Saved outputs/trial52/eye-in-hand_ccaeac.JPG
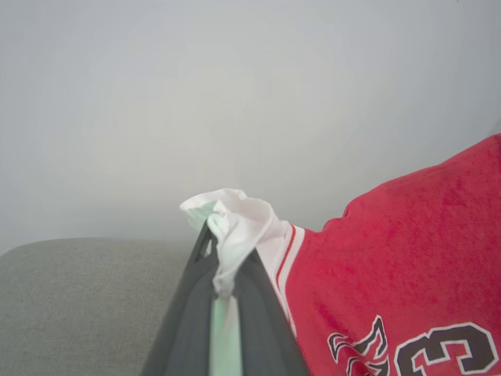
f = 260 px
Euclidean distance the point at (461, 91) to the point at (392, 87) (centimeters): 14.2
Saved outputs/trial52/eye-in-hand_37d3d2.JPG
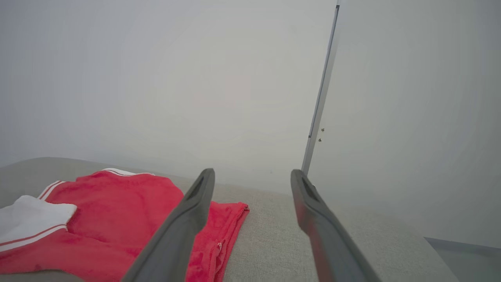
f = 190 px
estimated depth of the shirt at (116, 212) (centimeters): 34.4
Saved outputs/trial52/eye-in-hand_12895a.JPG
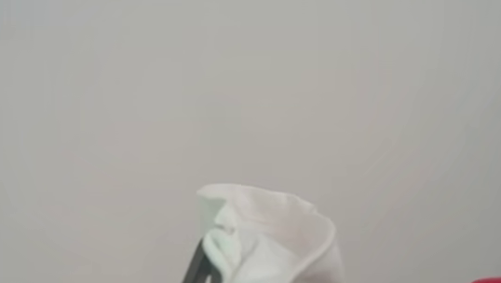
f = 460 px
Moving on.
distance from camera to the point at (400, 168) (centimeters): 48.9
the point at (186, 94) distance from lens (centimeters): 40.6
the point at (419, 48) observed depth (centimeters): 46.0
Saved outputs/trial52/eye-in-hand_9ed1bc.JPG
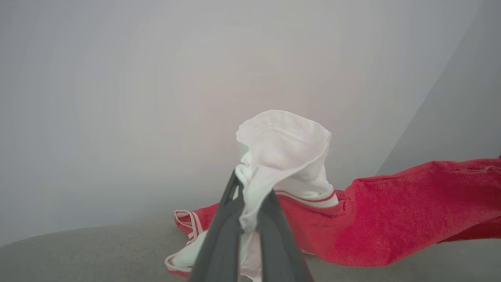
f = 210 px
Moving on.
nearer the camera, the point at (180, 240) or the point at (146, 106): point at (180, 240)
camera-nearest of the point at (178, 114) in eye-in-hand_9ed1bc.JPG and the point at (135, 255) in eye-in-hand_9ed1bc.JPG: point at (135, 255) in eye-in-hand_9ed1bc.JPG
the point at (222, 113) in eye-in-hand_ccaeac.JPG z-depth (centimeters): 44.9
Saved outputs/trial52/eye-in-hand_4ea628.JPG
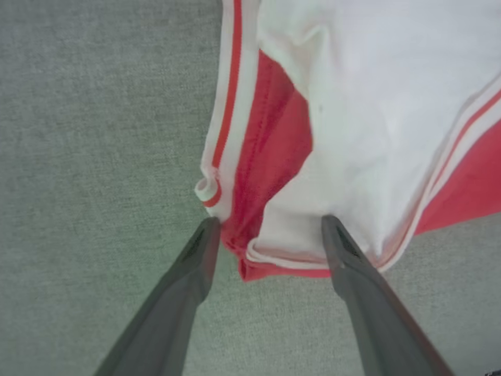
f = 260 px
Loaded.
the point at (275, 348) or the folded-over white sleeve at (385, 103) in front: folded-over white sleeve at (385, 103)
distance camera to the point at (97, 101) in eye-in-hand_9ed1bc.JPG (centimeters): 34.6
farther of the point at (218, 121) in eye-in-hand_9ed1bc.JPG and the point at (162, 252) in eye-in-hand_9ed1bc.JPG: point at (218, 121) in eye-in-hand_9ed1bc.JPG
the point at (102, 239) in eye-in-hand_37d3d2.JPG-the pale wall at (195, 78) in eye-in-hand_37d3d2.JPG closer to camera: point at (102, 239) in eye-in-hand_37d3d2.JPG
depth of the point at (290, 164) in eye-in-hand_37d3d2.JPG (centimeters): 68.4
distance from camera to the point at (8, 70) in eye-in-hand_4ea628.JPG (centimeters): 10.5
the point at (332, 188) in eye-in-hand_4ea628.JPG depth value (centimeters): 10.3
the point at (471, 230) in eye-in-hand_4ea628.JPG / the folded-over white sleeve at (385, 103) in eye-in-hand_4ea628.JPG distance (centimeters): 8.2
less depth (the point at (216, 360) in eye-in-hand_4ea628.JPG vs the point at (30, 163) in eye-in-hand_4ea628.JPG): point at (30, 163) in eye-in-hand_4ea628.JPG
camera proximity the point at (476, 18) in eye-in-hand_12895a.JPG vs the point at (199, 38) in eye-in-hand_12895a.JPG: point at (199, 38) in eye-in-hand_12895a.JPG
